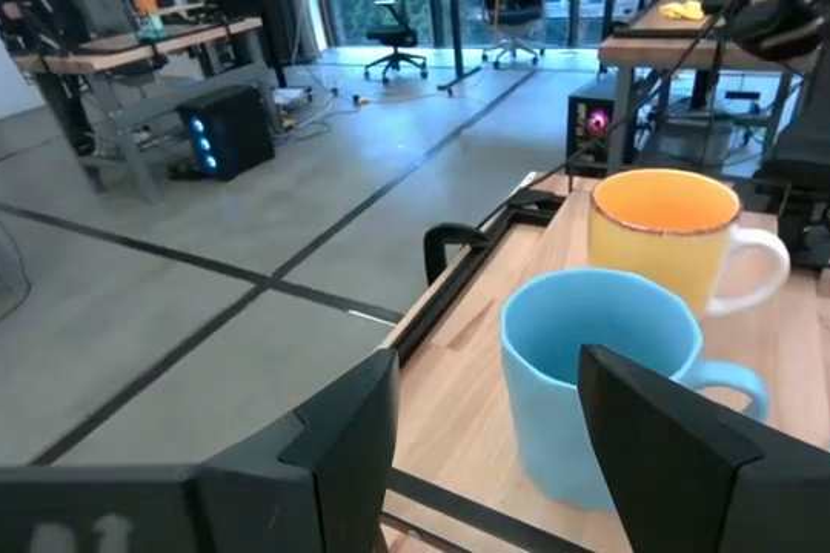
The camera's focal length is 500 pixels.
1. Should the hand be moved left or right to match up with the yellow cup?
right
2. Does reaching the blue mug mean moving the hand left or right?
right
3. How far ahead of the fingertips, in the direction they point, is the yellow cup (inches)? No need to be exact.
7
